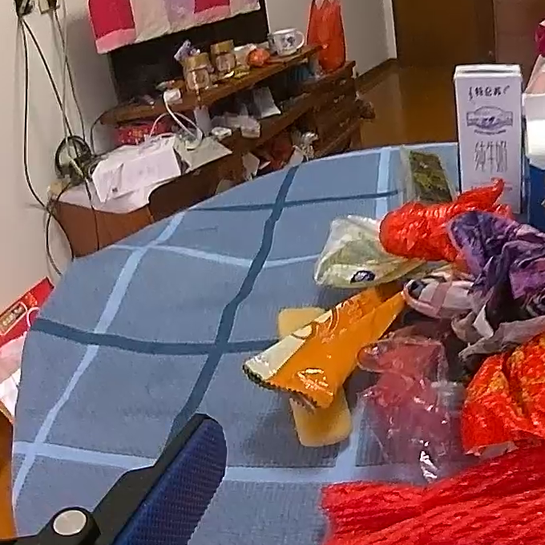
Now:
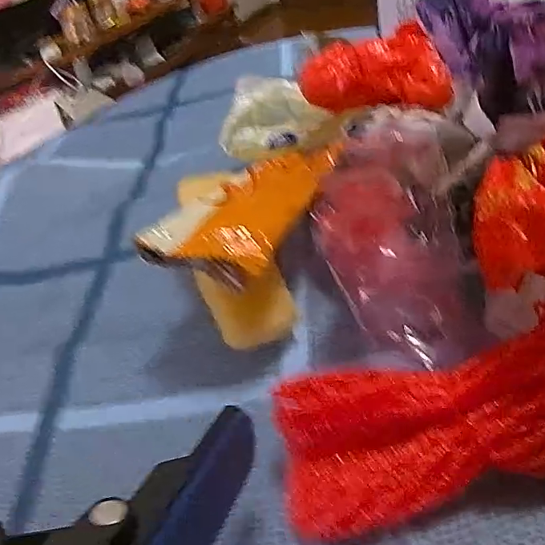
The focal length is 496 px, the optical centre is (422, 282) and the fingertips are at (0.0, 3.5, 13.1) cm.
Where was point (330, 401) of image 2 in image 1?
[352, 497]
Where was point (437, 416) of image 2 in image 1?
[411, 513]
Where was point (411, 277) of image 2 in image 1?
[427, 422]
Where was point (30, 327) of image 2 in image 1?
[149, 391]
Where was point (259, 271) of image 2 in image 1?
[326, 403]
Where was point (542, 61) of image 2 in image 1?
[535, 284]
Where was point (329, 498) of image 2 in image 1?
out of view
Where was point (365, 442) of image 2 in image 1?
[374, 526]
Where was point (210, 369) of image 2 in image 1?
[287, 454]
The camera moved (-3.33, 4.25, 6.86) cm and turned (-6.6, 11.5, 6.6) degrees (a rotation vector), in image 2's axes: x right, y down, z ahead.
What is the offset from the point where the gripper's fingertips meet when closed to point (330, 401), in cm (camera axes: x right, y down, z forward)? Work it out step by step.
In image 1: (352, 497)
Lens distortion: too large to triangulate
Depth by eye ≈ 12.3 cm
Right of the camera ≈ -2.4 cm
Down from the camera ≈ 3.1 cm
From the fingertips = (right, down, depth) - fingertips = (-2.4, 3.1, 12.3) - (0.0, 3.5, 13.1) = (-2.4, -0.4, -0.8) cm
Between the fingers? maybe
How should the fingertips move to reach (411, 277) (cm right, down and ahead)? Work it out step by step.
In image 1: (427, 422)
Lens distortion: small
Without the rotation = (427, 422) rotated by (6.6, -11.5, -6.6) degrees = (340, 368)
Disparity in y = 368 - 277 = 91 px
Pixels from centre = 368 - 282 = 86 px
Depth = (focal length × move down - pixels from centre × move ahead) / disparity = (496 × 4.25 - 86 × 6.86) / 91 = (2108 - 589.96) / 91 = 1518.04 / 91 = 16.7 cm
Right of the camera = (x - centre x) × depth / focal length = (411 - 422) × 16.7 / 496 = -0.4 cm
Down from the camera = (y - centre y) × depth / focal length = (277 - 282) × 16.7 / 496 = -0.2 cm
From the fingertips = (right, down, depth) - fingertips = (-0.4, -0.2, 16.7) - (0.0, 3.5, 13.1) = (-0.4, -3.7, 3.6) cm
Between the fingers? no
